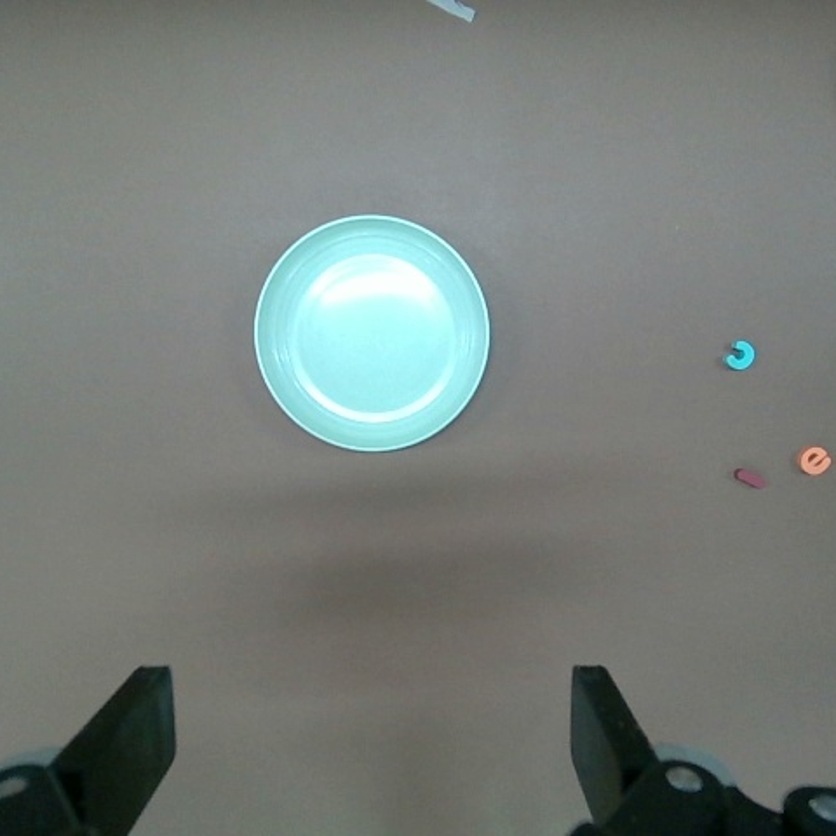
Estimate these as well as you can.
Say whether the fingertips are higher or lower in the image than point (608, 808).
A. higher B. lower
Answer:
A
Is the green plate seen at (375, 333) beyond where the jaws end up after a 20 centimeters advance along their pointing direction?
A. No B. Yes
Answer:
B
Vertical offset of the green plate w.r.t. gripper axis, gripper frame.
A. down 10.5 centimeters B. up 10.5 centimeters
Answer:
B
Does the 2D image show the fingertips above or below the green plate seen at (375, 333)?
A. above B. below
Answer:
B
